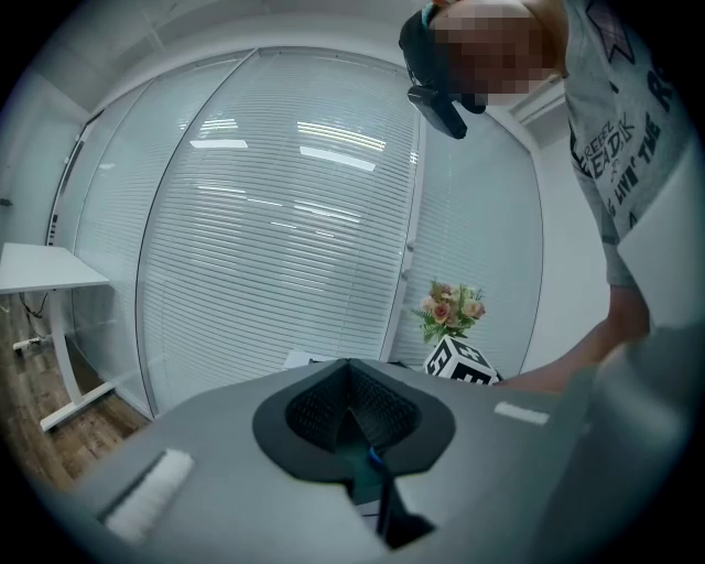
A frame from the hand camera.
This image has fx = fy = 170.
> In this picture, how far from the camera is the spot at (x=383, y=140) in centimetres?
57.5 centimeters
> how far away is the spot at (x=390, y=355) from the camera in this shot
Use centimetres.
59.6 centimeters
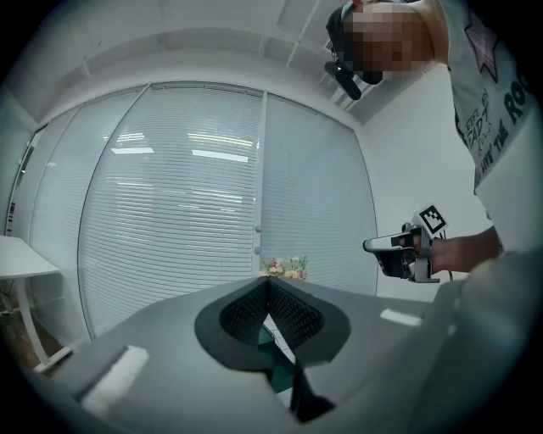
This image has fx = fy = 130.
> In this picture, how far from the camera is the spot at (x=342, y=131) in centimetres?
112.9 centimeters
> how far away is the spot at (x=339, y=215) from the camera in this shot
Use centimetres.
85.9 centimeters
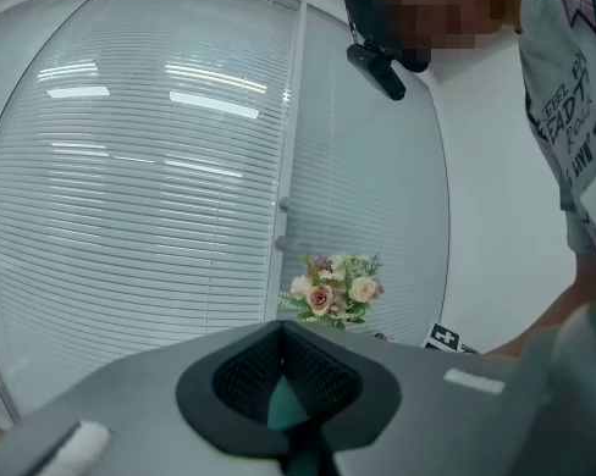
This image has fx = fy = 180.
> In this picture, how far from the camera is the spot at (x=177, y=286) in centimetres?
40.9 centimeters
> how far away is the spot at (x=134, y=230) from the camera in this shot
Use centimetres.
36.2 centimeters
